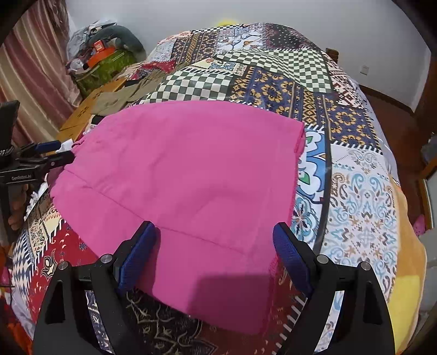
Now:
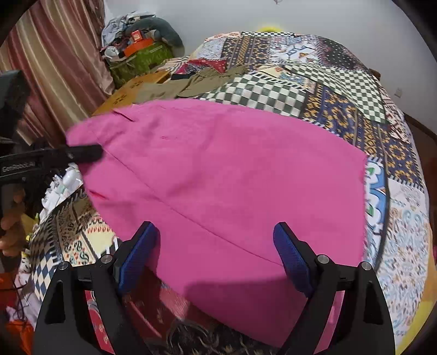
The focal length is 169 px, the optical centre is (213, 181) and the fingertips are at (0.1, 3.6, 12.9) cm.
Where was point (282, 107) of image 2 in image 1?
[207, 94]
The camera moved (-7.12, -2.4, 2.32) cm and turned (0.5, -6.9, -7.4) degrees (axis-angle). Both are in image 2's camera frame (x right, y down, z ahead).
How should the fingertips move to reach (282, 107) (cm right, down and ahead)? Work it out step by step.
Same point in image 1: (207, 94)
Lens distortion: too large to triangulate
Depth ≈ 24.1 cm
Right of the camera ≈ 11.2 cm
Down from the camera ≈ -12.1 cm
From the fingertips = (right, down, depth) − fingertips = (11.2, -12.1, 24.1) − (0.1, 3.6, 12.9) = (11.1, -15.7, 11.2) cm
Between the fingers? no
